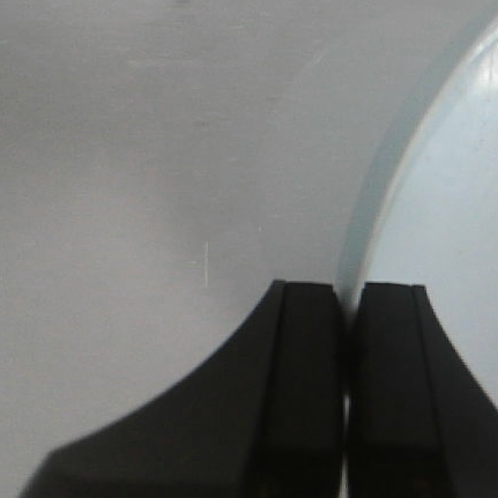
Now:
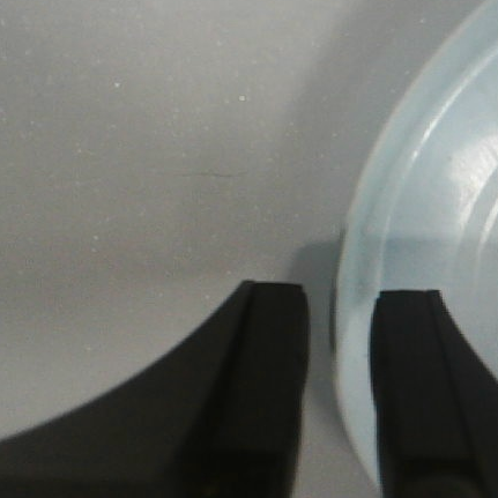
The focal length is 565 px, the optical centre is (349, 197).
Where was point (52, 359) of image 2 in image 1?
hidden
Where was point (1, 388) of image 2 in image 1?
[252, 300]
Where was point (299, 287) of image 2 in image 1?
on the gripper
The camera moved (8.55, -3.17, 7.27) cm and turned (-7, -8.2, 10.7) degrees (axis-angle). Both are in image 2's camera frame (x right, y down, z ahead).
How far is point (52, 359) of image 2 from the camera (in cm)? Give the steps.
Same point in image 1: hidden, so can't triangulate
Estimated depth ≈ 14.1 cm
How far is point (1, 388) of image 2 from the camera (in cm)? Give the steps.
Same point in image 1: (252, 300)
Lens distortion: small
With the camera's turn undone = (252, 300) rotated by (7, 8.2, -10.7) degrees = (348, 238)
Disparity in x = 348 - 1 = 347 px
Pixels from centre = 348 - 349 = -1 px
Depth = (focal length * move right - pixels from centre * move ahead) / disparity = (565 * 8.55 - (-1) * 7.27) / 347 = (4830.75 - (-7.27)) / 347 = 4838.02 / 347 = 13.9 cm
